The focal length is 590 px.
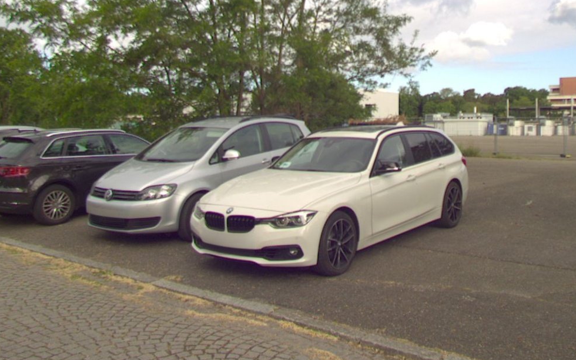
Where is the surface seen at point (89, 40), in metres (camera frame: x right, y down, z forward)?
(-5.34, -3.68, 15.98)

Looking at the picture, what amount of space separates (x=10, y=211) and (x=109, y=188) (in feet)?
11.6

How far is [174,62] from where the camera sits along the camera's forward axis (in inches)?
573

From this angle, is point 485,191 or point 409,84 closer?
point 485,191

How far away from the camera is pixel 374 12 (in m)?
19.2

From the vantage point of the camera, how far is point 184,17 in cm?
1585

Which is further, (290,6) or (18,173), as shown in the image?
(290,6)

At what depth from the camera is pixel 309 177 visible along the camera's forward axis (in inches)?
247

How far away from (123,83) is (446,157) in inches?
382

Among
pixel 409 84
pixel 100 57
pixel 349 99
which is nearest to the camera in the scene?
pixel 100 57

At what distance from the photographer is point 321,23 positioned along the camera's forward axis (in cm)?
2262

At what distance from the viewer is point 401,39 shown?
64.9 feet

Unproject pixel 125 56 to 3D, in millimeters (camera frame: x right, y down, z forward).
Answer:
(-4439, -3302, 16181)

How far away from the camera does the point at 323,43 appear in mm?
18454

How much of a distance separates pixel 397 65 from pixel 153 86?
7110mm

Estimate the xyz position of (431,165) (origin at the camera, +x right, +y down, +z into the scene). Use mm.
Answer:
(1881, -179, 7598)

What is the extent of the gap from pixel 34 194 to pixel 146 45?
7.44m

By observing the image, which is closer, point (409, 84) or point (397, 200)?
point (397, 200)

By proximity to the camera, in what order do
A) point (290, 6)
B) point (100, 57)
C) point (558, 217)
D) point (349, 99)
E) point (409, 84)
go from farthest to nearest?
point (349, 99), point (290, 6), point (409, 84), point (100, 57), point (558, 217)

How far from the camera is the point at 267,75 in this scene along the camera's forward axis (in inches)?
721

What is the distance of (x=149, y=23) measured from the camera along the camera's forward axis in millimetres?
13132

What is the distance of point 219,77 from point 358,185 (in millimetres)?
9638

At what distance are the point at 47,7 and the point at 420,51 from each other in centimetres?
1093
